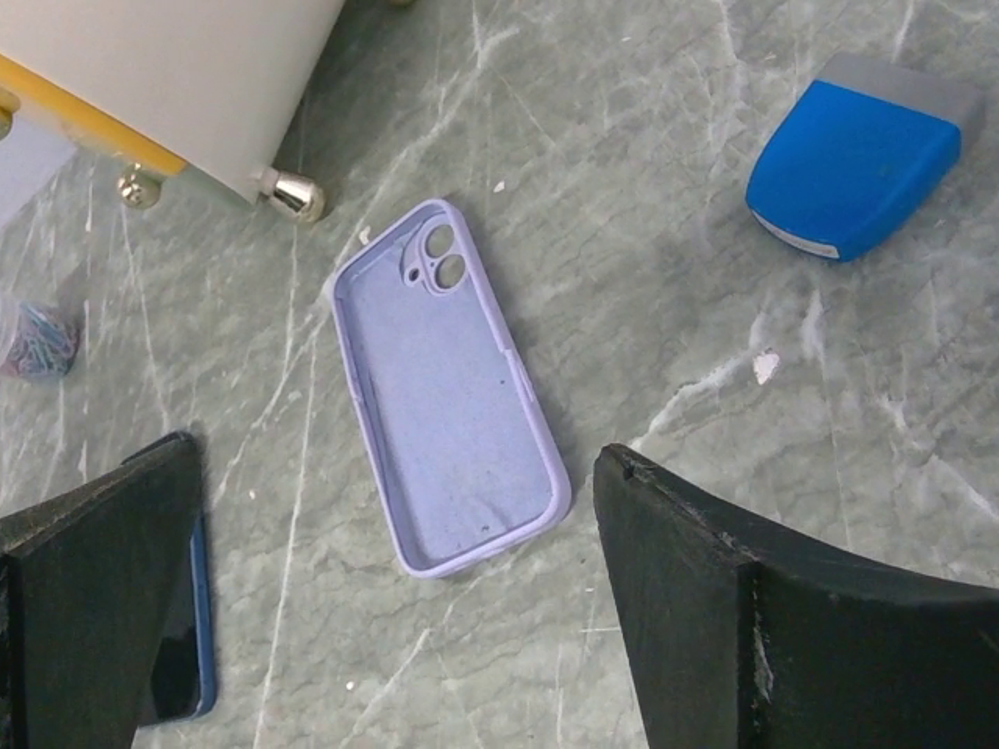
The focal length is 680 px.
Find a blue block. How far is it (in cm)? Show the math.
Location: (854, 164)
Edges: (797, 101), (924, 200)
Span in pixels = sqrt((924 - 797)**2 + (200 - 101)**2) = 161 px
Physical span ~ 4.6 cm
Distance from the camera = focal length * physical span / span in pixels = 680 * 4.6 / 161 = 19.4 cm
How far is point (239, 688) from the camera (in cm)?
31.7
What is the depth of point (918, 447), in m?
0.184
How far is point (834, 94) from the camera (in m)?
0.197
